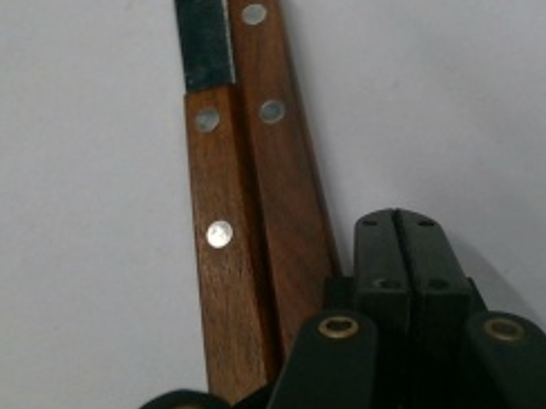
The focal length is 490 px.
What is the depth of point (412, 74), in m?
0.121
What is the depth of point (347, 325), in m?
0.069
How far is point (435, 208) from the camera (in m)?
0.113
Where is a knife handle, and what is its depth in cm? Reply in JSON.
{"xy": [240, 343], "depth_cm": 9.8}
